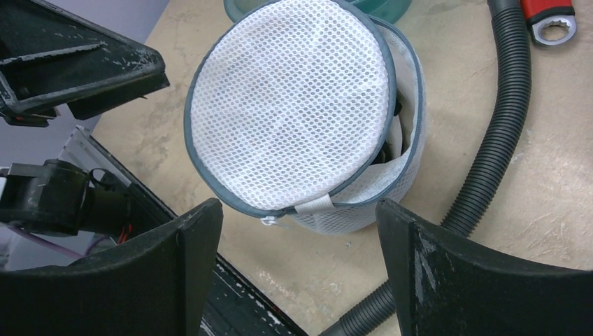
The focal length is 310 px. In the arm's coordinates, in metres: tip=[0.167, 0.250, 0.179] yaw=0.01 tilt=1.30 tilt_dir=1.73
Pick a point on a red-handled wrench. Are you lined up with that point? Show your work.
Red-handled wrench: pixel (559, 15)
Where the gripper would land if lowered straight down: (385, 245)
Gap right in the picture ≈ 0.176 m
Gap up in the picture ≈ 0.184 m
Picture right, in the arm's axes = (cos(yaw), sin(yaw)) = (cos(0.01), sin(0.01)) = (1.000, 0.010)
Picture up, in the arm's axes = (-sin(yaw), cos(yaw)) = (-0.010, 1.000)
Move = gap right · picture right + gap up · picture up = 0.176 · (1.000, 0.010) + 0.184 · (-0.010, 1.000) = (0.174, 0.186) m
New position = tip + move = (0.167, 0.250) + (0.174, 0.186) = (0.341, 0.436) m
Distance to move = √(0.174² + 0.186²) = 0.255 m
Lined up (within 0.02 m)? 0.255 ≥ 0.02, so no
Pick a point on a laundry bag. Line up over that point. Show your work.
Laundry bag: pixel (305, 115)
Where the gripper would land if lowered straight down: (385, 245)
Gap right in the picture ≈ -0.018 m
Gap up in the picture ≈ 0.080 m
Picture right, in the arm's axes = (cos(yaw), sin(yaw)) = (cos(0.01), sin(0.01)) = (1.000, 0.010)
Picture up, in the arm's axes = (-sin(yaw), cos(yaw)) = (-0.010, 1.000)
Move = gap right · picture right + gap up · picture up = -0.018 · (1.000, 0.010) + 0.080 · (-0.010, 1.000) = (-0.019, 0.080) m
New position = tip + move = (0.167, 0.250) + (-0.019, 0.080) = (0.148, 0.330) m
Distance to move = √((-0.019)² + 0.080²) = 0.082 m
Lined up before the move (within 0.02 m)? 0.082 ≥ 0.02, so no
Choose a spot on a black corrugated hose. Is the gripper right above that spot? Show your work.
Black corrugated hose: pixel (373, 311)
Where the gripper would land if lowered straight down: (385, 245)
Gap right in the picture ≈ -0.012 m
Gap up in the picture ≈ -0.056 m
Picture right, in the arm's axes = (cos(yaw), sin(yaw)) = (cos(0.01), sin(0.01)) = (1.000, 0.010)
Picture up, in the arm's axes = (-sin(yaw), cos(yaw)) = (-0.010, 1.000)
Move = gap right · picture right + gap up · picture up = -0.012 · (1.000, 0.010) + (-0.056) · (-0.010, 1.000) = (-0.011, -0.056) m
New position = tip + move = (0.167, 0.250) + (-0.011, -0.056) = (0.156, 0.194) m
Distance to move = √((-0.011)² + (-0.056)²) = 0.057 m
Lined up (within 0.02 m)? 0.057 ≥ 0.02, so no
